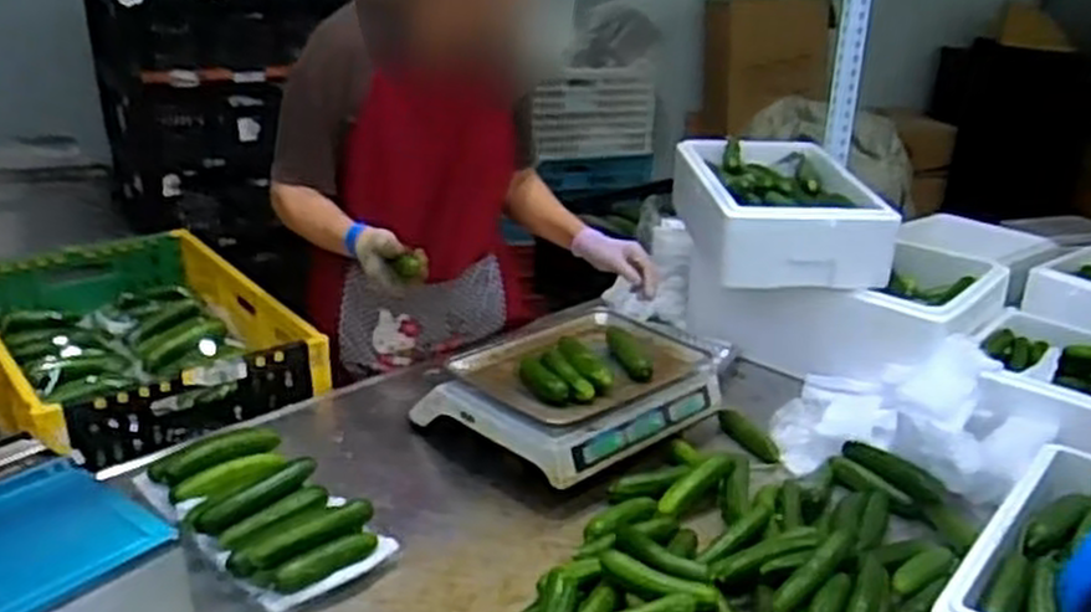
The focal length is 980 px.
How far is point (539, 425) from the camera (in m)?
1.356
